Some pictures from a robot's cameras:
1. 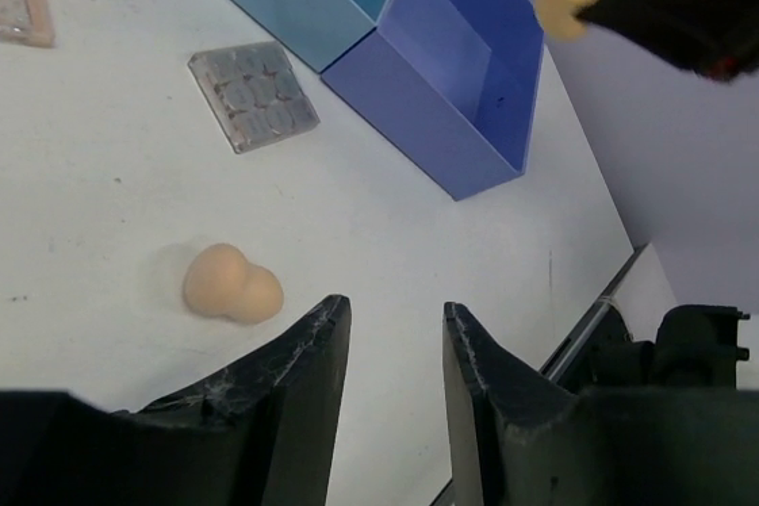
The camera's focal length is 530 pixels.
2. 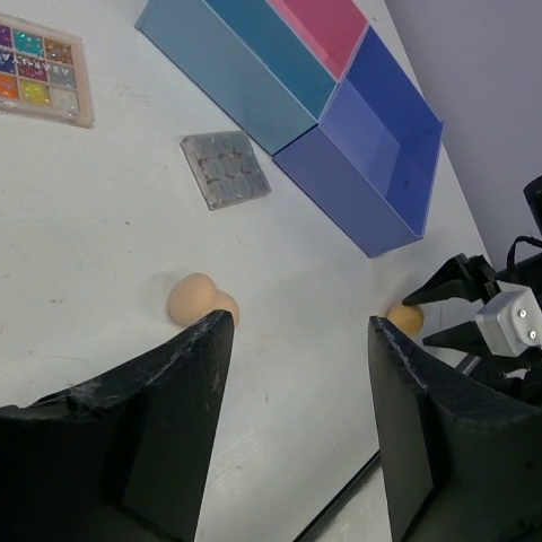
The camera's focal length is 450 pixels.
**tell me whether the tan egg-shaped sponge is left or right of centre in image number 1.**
Left.

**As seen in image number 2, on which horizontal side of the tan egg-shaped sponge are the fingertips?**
Left.

